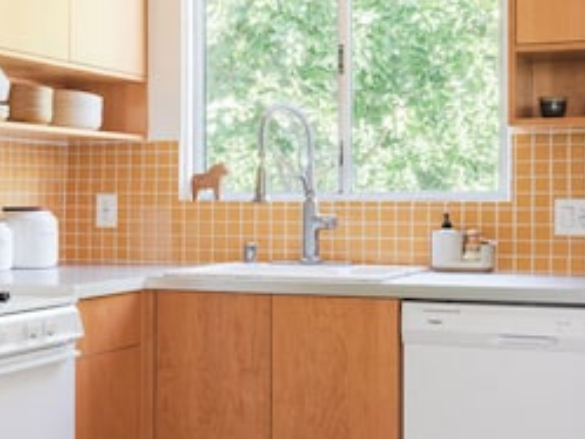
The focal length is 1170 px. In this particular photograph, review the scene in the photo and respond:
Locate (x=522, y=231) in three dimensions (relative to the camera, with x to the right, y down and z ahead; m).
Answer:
(0.72, 0.04, 3.78)

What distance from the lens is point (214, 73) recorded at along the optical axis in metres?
4.26

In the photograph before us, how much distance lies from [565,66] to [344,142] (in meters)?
0.77

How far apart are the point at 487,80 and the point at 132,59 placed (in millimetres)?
1216

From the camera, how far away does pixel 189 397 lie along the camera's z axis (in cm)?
348

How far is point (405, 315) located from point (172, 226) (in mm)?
1214

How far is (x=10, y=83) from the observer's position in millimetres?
3456

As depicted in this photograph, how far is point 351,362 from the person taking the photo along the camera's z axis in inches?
130

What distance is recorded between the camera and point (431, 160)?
397 cm

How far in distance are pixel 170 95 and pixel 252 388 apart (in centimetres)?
125

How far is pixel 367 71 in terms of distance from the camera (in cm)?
404

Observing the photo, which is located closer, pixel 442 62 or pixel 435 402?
pixel 435 402

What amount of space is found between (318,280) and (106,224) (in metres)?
1.21

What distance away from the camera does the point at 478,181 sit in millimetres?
3922

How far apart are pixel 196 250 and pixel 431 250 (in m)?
0.84

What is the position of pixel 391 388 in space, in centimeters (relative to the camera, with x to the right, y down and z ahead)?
(27, 46, 327)

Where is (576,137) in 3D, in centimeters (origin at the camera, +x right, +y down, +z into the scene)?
(87, -25, 372)

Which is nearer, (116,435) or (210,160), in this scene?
(116,435)

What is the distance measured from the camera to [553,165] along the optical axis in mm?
3745

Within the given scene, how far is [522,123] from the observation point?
3489mm

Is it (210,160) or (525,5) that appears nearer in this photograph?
(525,5)
